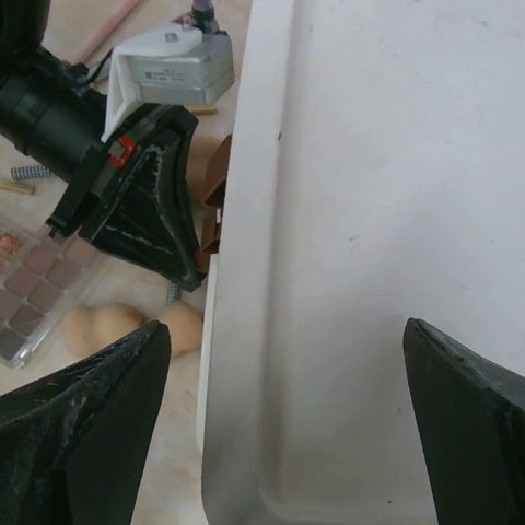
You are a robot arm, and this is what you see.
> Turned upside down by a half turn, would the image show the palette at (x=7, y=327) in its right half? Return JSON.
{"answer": "yes"}
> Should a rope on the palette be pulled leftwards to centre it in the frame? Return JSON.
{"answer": "no"}
